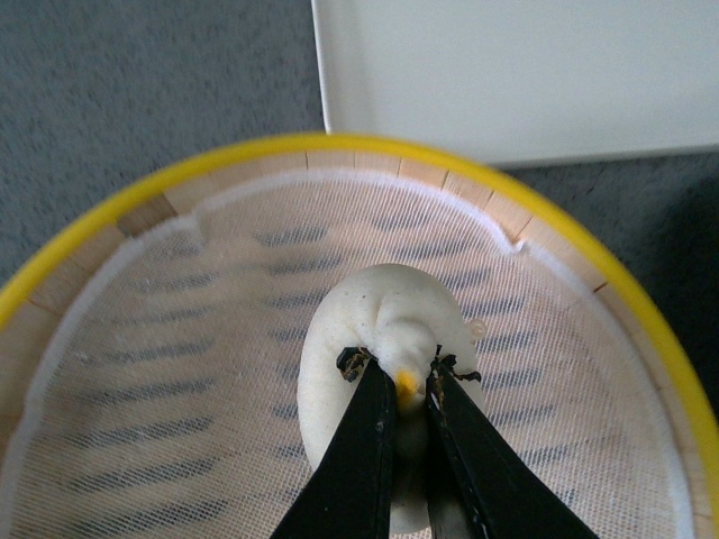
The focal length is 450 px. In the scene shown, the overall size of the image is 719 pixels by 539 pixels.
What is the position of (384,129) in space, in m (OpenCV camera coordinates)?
(0.014, -0.079, 0.243)

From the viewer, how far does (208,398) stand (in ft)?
0.512

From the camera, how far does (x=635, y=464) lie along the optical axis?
0.451 feet

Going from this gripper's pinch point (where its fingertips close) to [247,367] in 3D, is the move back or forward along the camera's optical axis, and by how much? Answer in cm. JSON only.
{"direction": "forward", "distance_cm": 5.9}

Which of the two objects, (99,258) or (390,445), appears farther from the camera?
(99,258)

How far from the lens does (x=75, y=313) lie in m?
0.149

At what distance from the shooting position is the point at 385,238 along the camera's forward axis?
180 mm

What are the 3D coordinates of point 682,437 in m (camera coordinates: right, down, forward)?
(0.093, 0.046, 0.127)

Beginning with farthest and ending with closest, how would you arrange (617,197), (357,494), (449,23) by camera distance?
(449,23), (617,197), (357,494)

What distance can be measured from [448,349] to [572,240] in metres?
0.078

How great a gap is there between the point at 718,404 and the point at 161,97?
31.0cm

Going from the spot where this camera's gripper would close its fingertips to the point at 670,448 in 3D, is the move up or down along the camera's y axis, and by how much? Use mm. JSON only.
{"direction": "down", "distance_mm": 29}

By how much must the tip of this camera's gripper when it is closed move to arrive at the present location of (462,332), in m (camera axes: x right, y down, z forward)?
(0.015, -0.009, 0.000)

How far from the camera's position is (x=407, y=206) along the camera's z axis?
0.176 metres

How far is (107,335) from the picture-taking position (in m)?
0.156

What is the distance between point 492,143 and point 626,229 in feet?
0.264

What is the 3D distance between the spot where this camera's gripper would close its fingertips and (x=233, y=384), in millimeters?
80

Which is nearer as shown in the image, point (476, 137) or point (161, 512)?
point (161, 512)

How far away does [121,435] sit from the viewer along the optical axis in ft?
0.487

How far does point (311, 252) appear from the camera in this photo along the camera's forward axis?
0.178 meters

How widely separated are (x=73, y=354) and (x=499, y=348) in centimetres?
14.9

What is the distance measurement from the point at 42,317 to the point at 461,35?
0.268 metres

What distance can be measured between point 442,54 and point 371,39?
0.044 meters

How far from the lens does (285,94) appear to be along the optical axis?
0.245 meters

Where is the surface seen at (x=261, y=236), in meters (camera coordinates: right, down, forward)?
(-0.038, -0.016, 0.177)

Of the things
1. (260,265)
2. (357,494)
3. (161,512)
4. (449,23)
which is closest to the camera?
(357,494)

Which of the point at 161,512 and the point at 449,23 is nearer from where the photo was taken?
the point at 161,512
